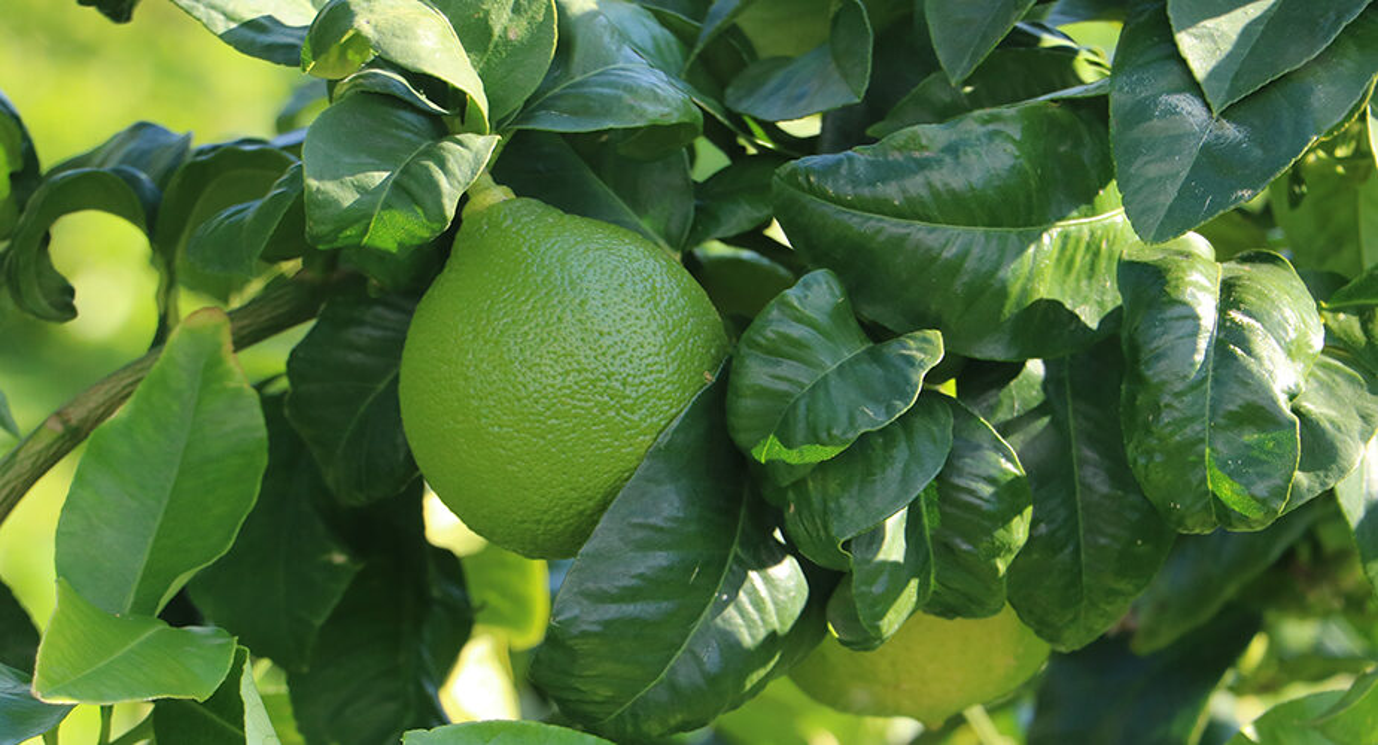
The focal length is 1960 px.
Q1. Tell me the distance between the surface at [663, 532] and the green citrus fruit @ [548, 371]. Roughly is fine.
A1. Around 49 mm.

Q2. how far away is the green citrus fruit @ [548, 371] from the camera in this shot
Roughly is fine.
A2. Somewhere near 489 mm.

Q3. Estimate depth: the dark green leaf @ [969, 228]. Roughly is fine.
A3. The depth is 491 mm.

